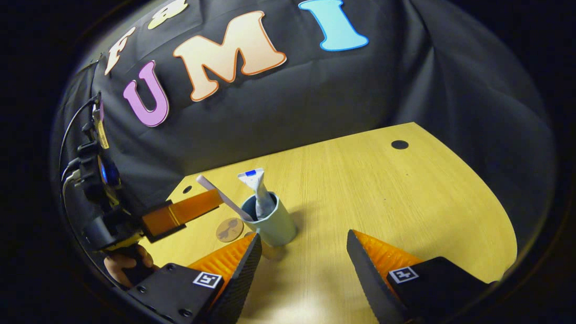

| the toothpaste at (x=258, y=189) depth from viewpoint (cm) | 26.9 |
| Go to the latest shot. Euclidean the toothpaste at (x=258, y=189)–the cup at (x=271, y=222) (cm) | 6.4 |
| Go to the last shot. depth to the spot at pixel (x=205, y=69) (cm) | 45.0 |
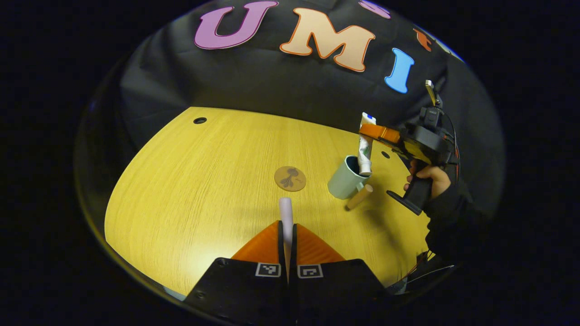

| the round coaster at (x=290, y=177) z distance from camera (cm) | 38.0 |
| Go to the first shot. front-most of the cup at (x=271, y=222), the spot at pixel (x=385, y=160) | cup at (x=271, y=222) |
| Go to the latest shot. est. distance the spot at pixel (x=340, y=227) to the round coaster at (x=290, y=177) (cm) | 19.1 |
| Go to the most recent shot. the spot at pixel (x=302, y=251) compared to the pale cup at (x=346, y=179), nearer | spot at pixel (x=302, y=251) |
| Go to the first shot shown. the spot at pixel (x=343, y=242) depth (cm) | 24.9 |
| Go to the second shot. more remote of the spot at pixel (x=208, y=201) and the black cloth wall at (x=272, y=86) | black cloth wall at (x=272, y=86) |
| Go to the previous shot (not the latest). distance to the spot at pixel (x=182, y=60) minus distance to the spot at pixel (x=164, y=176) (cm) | -25.6 |
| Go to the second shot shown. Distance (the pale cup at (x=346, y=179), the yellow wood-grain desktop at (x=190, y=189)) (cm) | 35.7 |
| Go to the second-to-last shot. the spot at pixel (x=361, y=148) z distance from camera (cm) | 47.9 |
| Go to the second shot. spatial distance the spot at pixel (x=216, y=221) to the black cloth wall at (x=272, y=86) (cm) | 54.7 |
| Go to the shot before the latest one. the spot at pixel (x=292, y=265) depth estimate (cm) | 24.3 |
